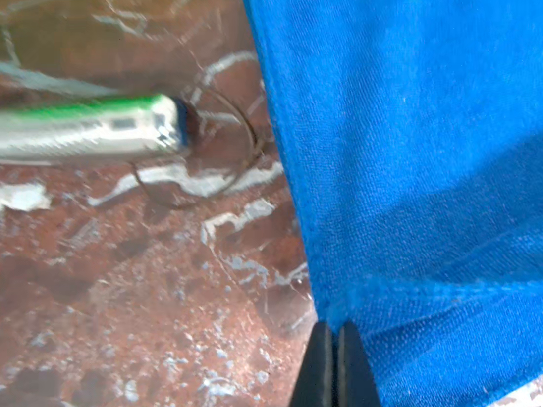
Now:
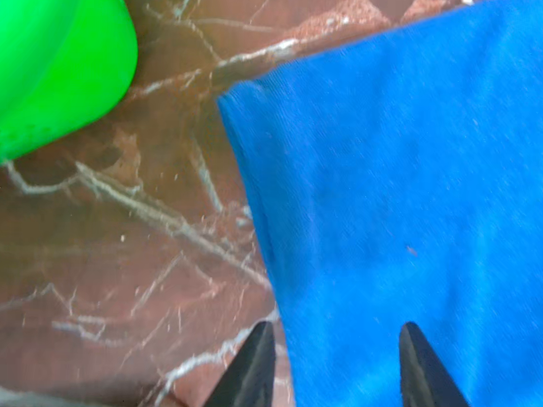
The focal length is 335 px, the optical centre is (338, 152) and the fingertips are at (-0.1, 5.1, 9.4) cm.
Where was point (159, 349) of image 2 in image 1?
[200, 46]
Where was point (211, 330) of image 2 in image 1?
[247, 32]
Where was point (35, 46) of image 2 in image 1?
out of view
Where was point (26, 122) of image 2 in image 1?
out of view
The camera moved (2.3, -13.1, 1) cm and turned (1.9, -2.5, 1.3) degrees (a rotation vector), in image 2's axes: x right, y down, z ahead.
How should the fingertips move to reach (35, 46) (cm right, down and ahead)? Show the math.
Same point in image 1: out of view, so can't triangulate
Depth by eye ≈ 7.8 cm
Right of the camera ≈ -7.1 cm
Down from the camera ≈ -2.3 cm
Offset = (right, down, depth) - fingertips = (-7.1, -2.3, 7.8) - (-0.1, 5.1, 9.4) = (-7.0, -7.4, -1.6) cm
Between the fingers? no
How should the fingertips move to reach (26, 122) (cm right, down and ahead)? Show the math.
Same point in image 1: out of view, so can't triangulate
Depth by eye ≈ 12.0 cm
Right of the camera = (x - centre x) * depth / focal length = (26 - 338) * 12.0 / 335 = -11.2 cm
Down from the camera = (y - centre y) * depth / focal length = (122 - 152) * 12.0 / 335 = -1.1 cm
Offset = (right, down, depth) - fingertips = (-11.2, -1.1, 12.0) - (-0.1, 5.1, 9.4) = (-11.1, -6.2, 2.6) cm
Between the fingers? no
